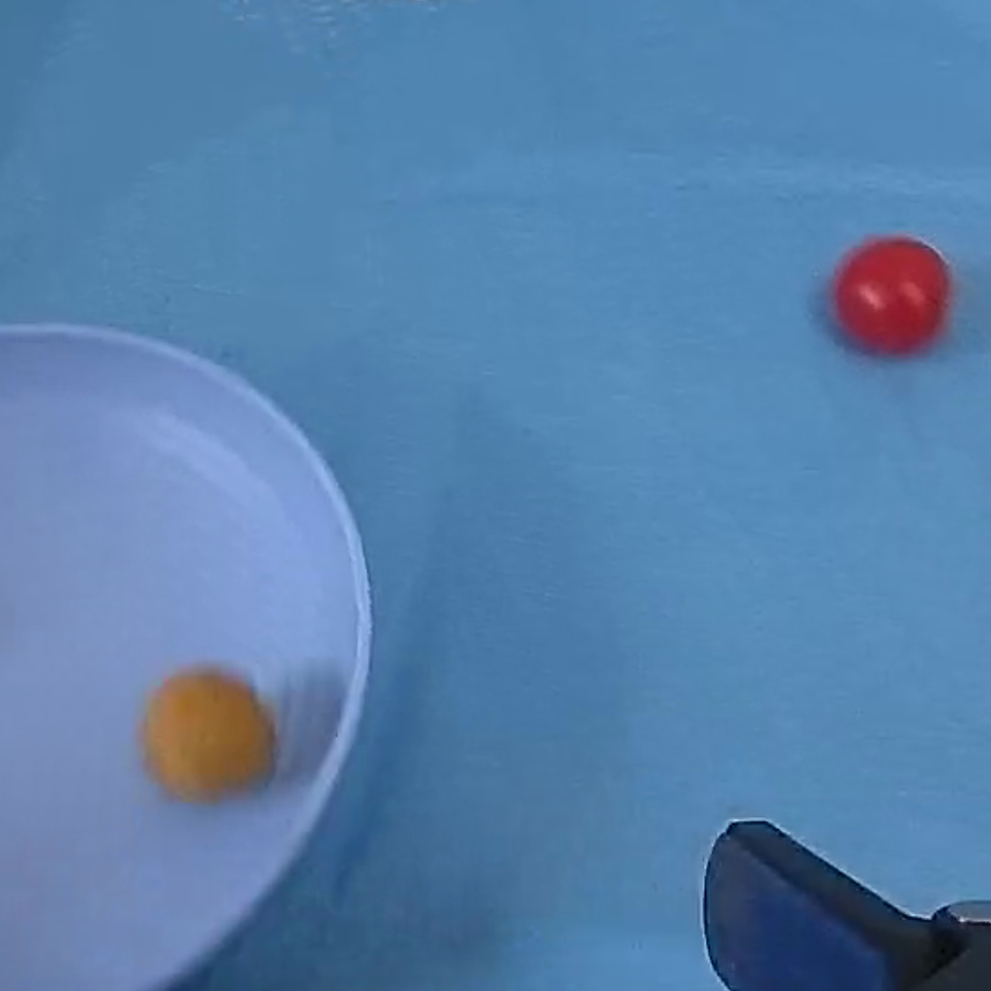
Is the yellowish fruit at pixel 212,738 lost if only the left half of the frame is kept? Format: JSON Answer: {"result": "no"}
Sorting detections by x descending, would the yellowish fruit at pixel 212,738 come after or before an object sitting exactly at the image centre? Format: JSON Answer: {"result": "after"}
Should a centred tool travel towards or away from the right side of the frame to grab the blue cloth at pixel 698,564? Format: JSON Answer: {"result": "towards"}
